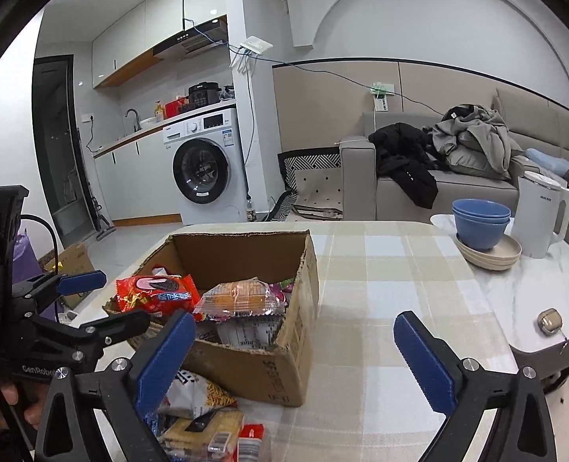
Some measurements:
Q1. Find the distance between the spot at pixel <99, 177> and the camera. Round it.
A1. About 218 centimetres

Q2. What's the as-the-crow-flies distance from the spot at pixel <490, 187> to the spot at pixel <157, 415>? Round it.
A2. About 167 centimetres

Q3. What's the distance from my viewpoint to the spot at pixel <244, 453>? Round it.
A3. About 12 centimetres

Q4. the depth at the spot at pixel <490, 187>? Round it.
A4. About 104 centimetres

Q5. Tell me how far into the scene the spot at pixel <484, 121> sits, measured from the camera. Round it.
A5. About 109 centimetres

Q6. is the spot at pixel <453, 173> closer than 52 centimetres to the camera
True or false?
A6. False

